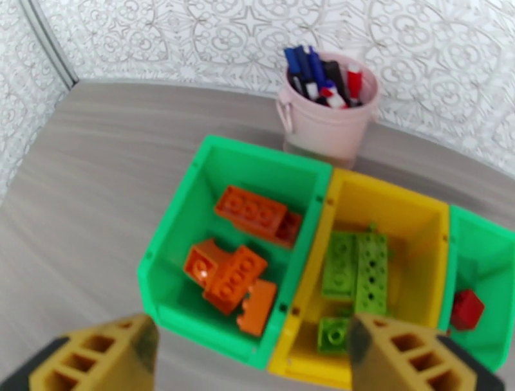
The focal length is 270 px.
**If the pink pen cup near (326, 122) drifted to the right in the image and the red lego near (467, 308) didn't move, would the two get closer horizontally?**
yes

**If a gripper meant to grasp the rightmost of the red lego near (467, 308) or the pink pen cup near (326, 122) in the image slipped onto the other one, which did it end up grasping?**
the pink pen cup

